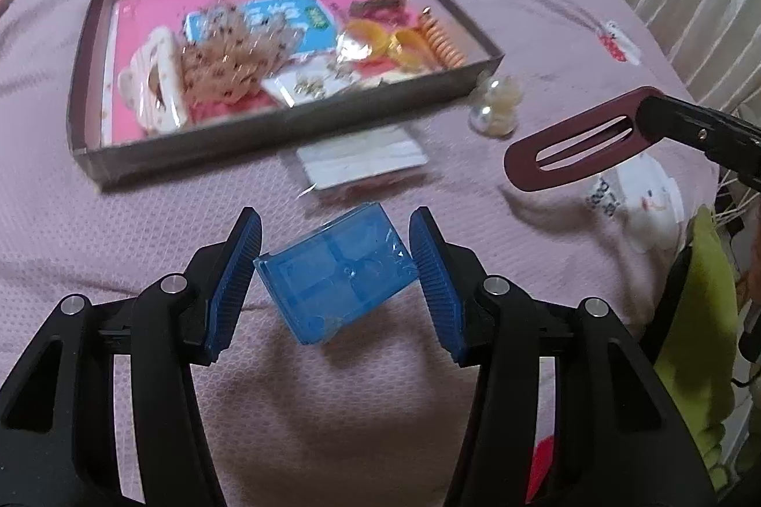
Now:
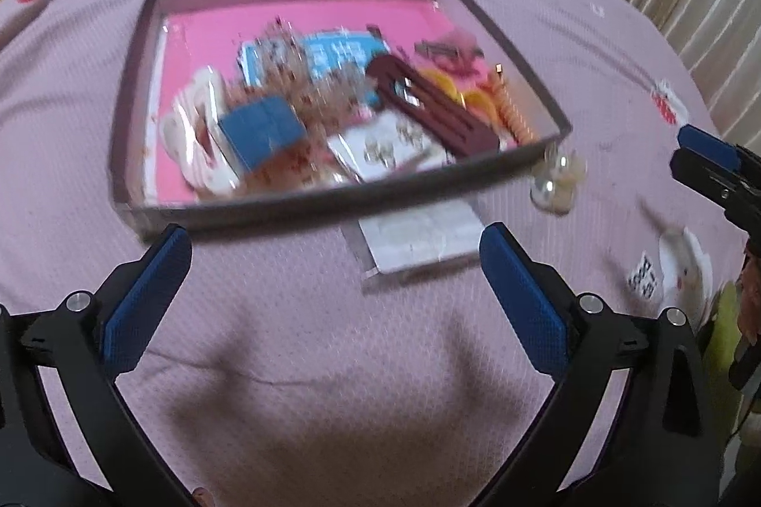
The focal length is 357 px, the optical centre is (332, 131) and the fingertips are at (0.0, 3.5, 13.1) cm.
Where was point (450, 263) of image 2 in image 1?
[387, 179]
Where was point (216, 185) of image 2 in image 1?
[165, 126]
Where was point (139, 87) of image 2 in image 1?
[94, 60]
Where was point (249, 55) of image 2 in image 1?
[193, 24]
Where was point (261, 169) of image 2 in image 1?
[203, 109]
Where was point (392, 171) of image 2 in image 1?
[321, 99]
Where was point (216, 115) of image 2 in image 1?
[166, 68]
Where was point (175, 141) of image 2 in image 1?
[131, 91]
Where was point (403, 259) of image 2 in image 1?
[339, 177]
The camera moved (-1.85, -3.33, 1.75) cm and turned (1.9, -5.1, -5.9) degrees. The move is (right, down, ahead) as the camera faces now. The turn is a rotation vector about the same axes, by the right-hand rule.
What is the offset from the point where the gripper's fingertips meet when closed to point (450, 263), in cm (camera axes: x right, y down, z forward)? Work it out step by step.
In image 1: (387, 179)
Lens distortion: too large to triangulate
Estimated depth ≈ 18.6 cm
Right of the camera ≈ 6.8 cm
Down from the camera ≈ 7.6 cm
Offset = (right, down, depth) - fingertips = (6.8, 7.6, 18.6) - (0.0, 3.5, 13.1) = (6.8, 4.1, 5.5) cm
If I closed now, would that point be between the fingertips? no
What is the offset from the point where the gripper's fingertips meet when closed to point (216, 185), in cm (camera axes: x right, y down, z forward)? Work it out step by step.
In image 1: (165, 126)
Lens distortion: too large to triangulate
Estimated depth ≈ 17.5 cm
Right of the camera ≈ -5.9 cm
Down from the camera ≈ 2.8 cm
Offset = (right, down, depth) - fingertips = (-5.9, 2.8, 17.5) - (0.0, 3.5, 13.1) = (-5.9, -0.7, 4.4) cm
If I closed now, would that point be between the fingertips? no
